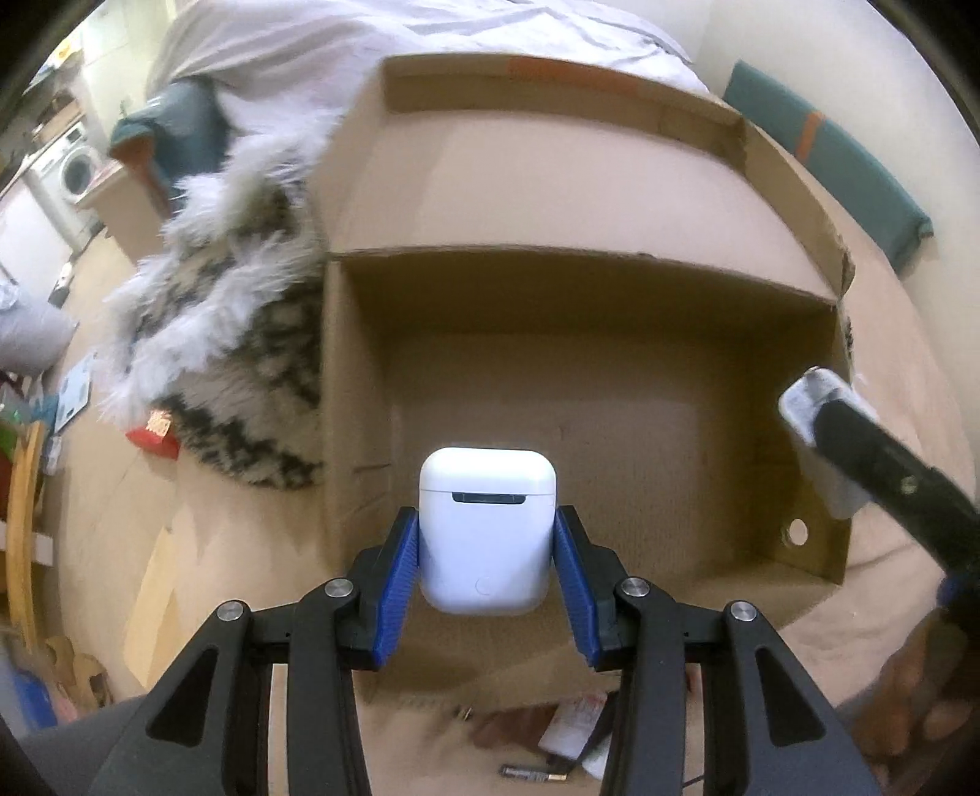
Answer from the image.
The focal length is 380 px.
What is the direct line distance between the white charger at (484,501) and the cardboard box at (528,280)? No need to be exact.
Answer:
10 centimetres
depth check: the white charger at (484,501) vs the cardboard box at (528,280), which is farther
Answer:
The cardboard box
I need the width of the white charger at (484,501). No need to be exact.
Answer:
4 centimetres
